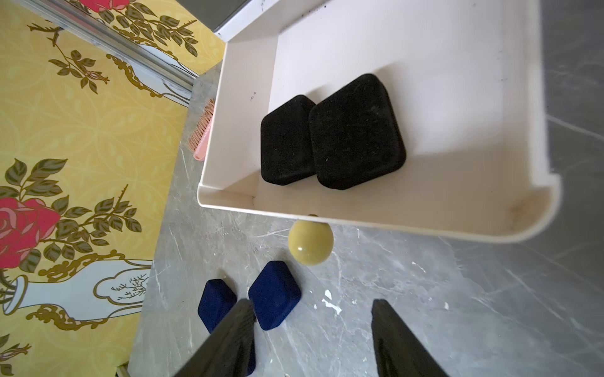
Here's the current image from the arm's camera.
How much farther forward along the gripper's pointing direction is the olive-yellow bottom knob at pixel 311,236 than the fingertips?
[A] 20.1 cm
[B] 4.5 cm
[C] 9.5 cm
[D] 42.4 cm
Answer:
[B] 4.5 cm
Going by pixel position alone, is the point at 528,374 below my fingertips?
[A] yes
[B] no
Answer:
[A] yes
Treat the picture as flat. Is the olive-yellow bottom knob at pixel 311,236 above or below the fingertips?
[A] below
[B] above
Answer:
[B] above
